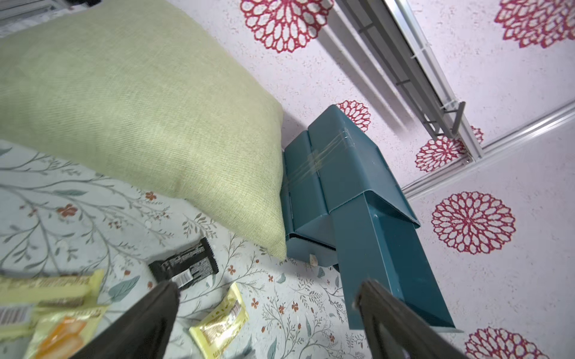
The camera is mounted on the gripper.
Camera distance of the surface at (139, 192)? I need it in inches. About 11.4 in from the camera.
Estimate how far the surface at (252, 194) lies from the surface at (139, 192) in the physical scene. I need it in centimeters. Somewhere around 16.2 cm.
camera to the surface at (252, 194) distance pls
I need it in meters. Roughly 0.285 m.
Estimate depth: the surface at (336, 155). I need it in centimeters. Maybe 33.9 cm.
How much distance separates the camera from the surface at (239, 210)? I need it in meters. Close to 0.279 m.
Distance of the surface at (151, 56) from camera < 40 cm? Yes.
